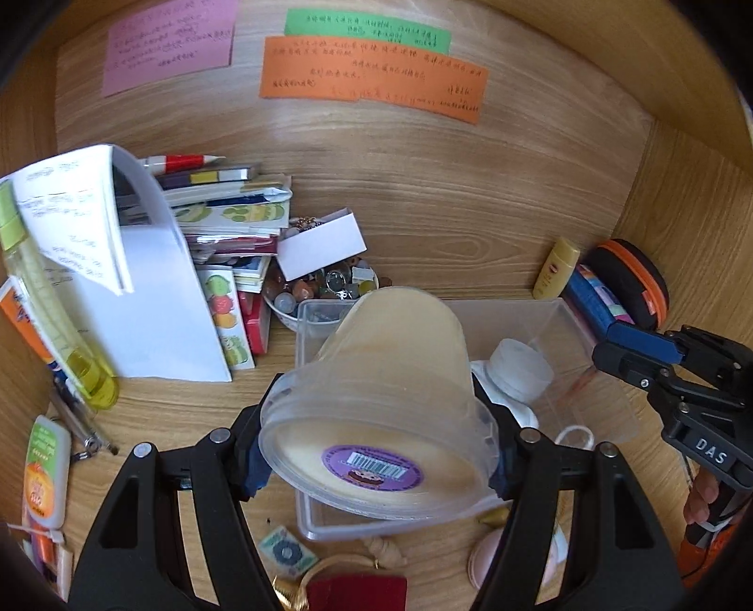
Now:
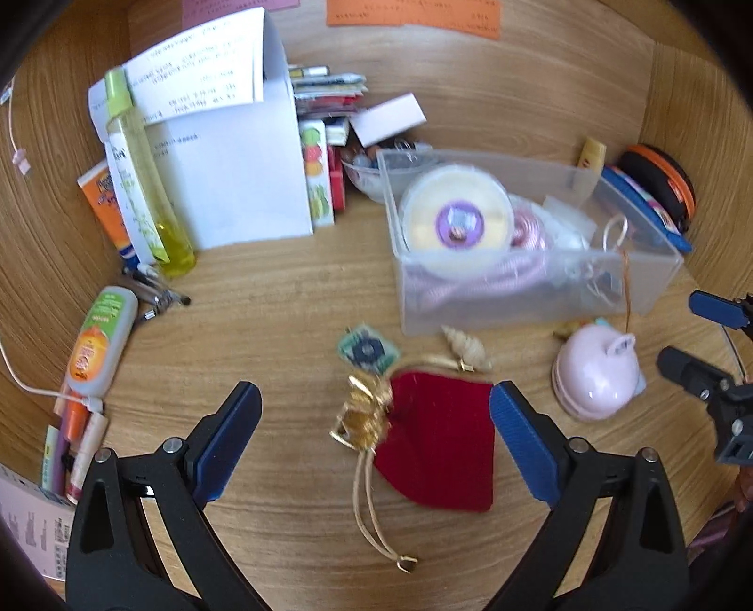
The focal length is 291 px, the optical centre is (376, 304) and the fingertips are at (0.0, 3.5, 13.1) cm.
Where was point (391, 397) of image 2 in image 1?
[306, 603]
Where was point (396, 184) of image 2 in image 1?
[322, 334]
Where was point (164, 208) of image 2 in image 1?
[74, 347]
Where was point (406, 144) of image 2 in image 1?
[340, 274]
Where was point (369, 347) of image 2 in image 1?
[288, 550]
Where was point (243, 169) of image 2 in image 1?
[147, 316]
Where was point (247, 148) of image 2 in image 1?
[147, 297]
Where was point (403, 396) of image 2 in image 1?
[317, 602]
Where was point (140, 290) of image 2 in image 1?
[71, 423]
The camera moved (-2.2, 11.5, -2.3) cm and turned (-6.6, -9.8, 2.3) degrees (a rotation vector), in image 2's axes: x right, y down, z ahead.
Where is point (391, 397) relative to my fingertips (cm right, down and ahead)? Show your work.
Match in image 1: (306, 603)
Lens distortion: too large to triangulate
Estimated depth ≈ 13.6 cm
Right of the camera ≈ 0.7 cm
Down from the camera ≈ 4.5 cm
From the fingertips = (right, down, depth) − fingertips = (0.7, 4.5, 13.6) − (0.0, 3.5, 13.1) = (0.7, 1.0, 0.5) cm
Between the fingers? maybe
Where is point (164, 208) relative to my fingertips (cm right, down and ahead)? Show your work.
Match in image 1: (74, 347)
Lens distortion: too large to triangulate
Estimated depth ≈ 20.4 cm
Right of the camera ≈ -19.6 cm
Down from the camera ≈ -8.8 cm
From the fingertips = (right, down, depth) − fingertips = (-19.6, -8.8, 20.4) − (0.0, 3.5, 13.1) = (-19.6, -12.3, 7.3) cm
Between the fingers? no
